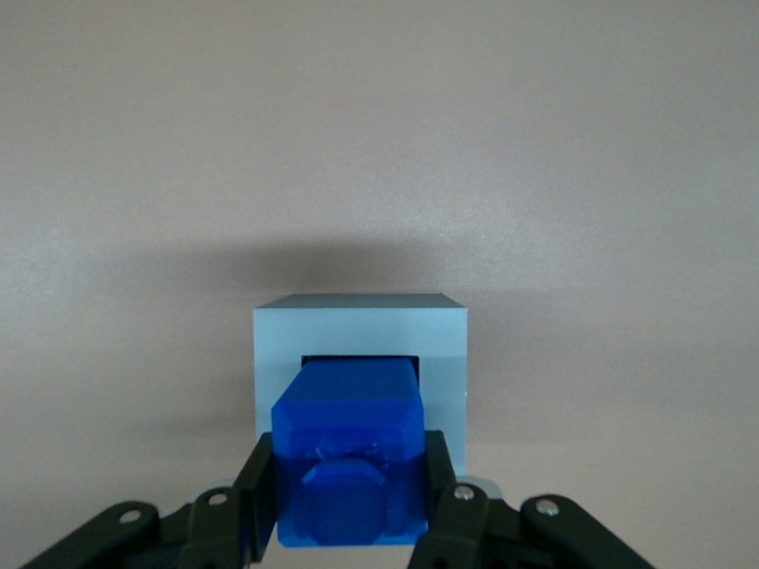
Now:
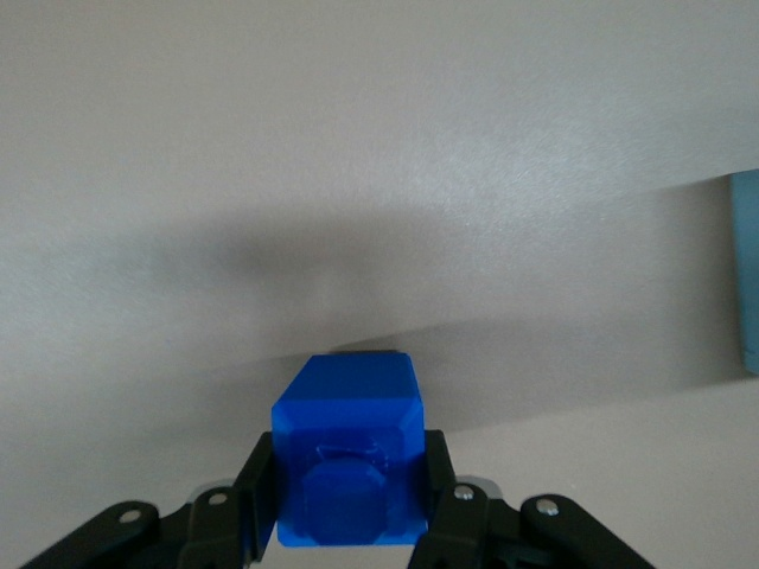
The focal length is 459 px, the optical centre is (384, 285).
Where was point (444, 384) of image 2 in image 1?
[67, 415]
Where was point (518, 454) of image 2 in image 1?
[121, 478]
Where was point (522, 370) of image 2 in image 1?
[128, 412]
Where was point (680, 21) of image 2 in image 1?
[258, 171]
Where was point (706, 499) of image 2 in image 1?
hidden
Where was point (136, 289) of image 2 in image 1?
out of view
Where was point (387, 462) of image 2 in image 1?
moved
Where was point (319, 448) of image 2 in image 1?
moved
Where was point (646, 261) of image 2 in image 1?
[226, 341]
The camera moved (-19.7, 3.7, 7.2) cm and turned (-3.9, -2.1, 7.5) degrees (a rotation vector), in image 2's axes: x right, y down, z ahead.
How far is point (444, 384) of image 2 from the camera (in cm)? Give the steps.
In image 1: (67, 415)
Lens distortion: small
Without the rotation = (67, 415) rotated by (3.9, 2.1, -7.5) degrees = (114, 417)
Shift in x = 114 - 444 = -330 px
Pixels from centre = 114 - 384 = -270 px
Depth = (focal length × move right - pixels from centre × move ahead) / shift = (459 × (-19.7) - (-270) × 7.2) / (-330) = (-9042.3 - (-1944)) / (-330) = -7098.3 / (-330) = 21.5 cm
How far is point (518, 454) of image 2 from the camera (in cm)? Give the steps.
In image 1: (121, 478)
Lens distortion: small
Without the rotation = (121, 478) rotated by (3.9, 2.1, -7.5) degrees = (174, 469)
Shift in x = 174 - 518 = -344 px
Pixels from centre = 174 - 384 = -210 px
Depth = (focal length × move right - pixels from centre × move ahead) / shift = (459 × (-19.7) - (-210) × 7.2) / (-344) = (-9042.3 - (-1512)) / (-344) = -7530.3 / (-344) = 21.9 cm
